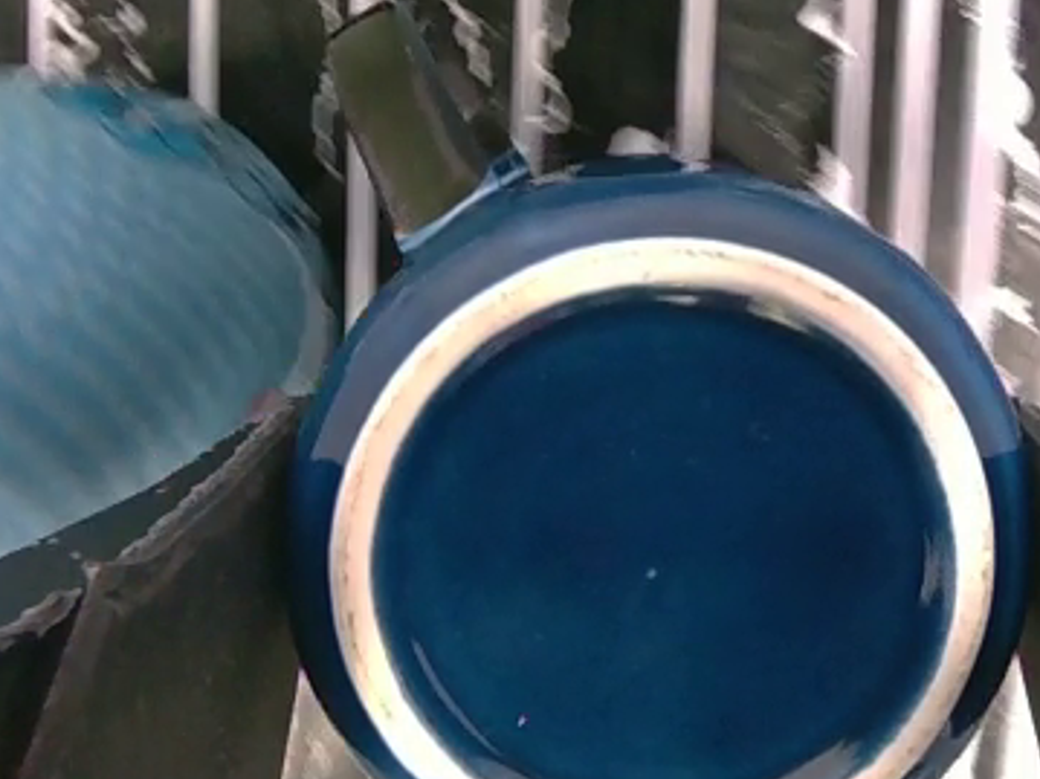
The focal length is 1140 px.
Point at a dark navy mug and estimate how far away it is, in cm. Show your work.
Pixel: (659, 531)
Edges: (302, 435), (1023, 496)
Size in pixels = sqrt((1023 - 302)^2 + (496 - 435)^2) = 724 px
Actual size: about 7.6 cm
Distance = focal length * actual size / size in pixels = 1140 * 7.6 / 724 = 12.0 cm
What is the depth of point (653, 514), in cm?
12.0
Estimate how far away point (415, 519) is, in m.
0.118
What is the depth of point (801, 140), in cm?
23.7
